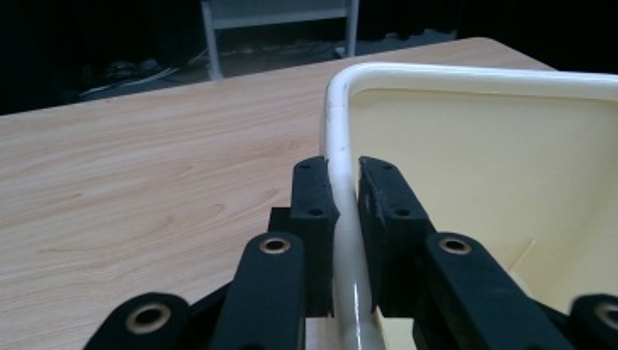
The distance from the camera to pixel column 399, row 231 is 7.5 centimeters.
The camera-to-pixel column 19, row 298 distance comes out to 24.9 centimeters.
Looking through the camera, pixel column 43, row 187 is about 33.0 centimeters away.
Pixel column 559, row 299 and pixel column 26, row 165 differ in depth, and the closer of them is pixel column 559, row 299.
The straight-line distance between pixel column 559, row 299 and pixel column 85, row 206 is 36.3 centimeters.
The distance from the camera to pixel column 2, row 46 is 111.6 centimeters.
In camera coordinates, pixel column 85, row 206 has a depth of 31.4 centimeters.
